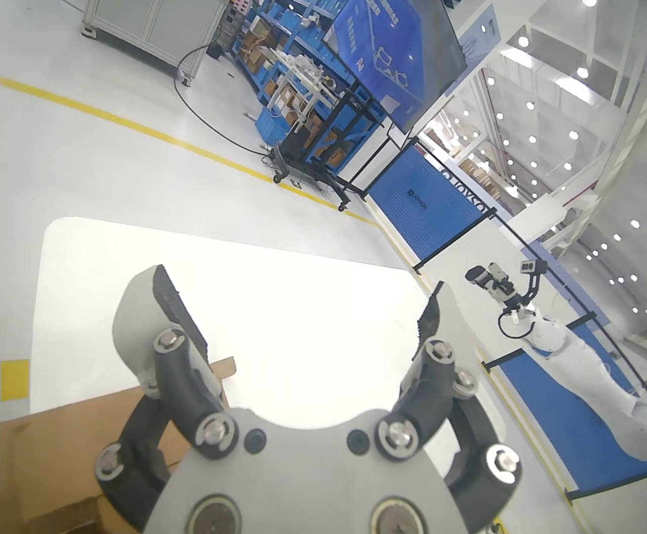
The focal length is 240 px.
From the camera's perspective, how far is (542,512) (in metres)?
1.594

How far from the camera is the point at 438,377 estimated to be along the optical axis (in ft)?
0.245

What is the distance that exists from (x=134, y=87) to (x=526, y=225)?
19.417ft

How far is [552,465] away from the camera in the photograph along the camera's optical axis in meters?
2.176

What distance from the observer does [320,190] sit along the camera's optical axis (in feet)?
9.298

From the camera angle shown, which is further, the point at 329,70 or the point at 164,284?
the point at 329,70

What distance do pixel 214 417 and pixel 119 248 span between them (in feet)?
0.922

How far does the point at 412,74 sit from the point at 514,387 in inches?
132.50

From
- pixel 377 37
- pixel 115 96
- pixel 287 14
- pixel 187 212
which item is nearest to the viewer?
pixel 187 212

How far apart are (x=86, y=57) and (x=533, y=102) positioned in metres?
6.197

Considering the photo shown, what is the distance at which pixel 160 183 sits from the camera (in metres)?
1.270

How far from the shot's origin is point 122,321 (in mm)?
82

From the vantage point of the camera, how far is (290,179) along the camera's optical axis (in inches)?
97.09

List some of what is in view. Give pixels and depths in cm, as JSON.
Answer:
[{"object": "carton", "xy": [71, 439], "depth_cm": 14.7}]

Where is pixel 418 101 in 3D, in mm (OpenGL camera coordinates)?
(1078, 1663, -2290)

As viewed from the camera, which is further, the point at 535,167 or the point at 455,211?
the point at 535,167

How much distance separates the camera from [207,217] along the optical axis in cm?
134.0

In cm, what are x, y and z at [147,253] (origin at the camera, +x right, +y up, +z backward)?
(-19.0, 2.2, -27.9)
